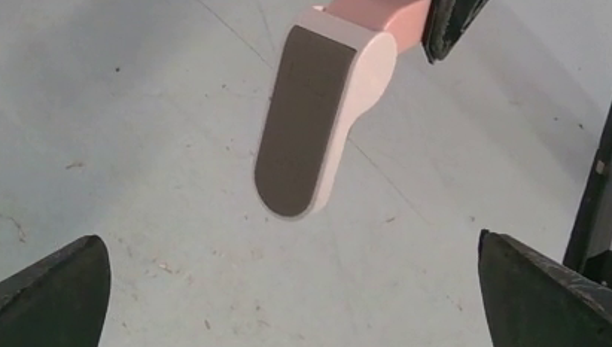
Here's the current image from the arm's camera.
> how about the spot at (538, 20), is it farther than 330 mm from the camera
Yep.
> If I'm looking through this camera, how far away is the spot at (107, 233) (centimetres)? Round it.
26 cm.
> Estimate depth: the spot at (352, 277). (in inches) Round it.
12 in.
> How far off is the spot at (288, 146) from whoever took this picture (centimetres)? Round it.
20 cm.
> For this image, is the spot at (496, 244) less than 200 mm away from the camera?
Yep.
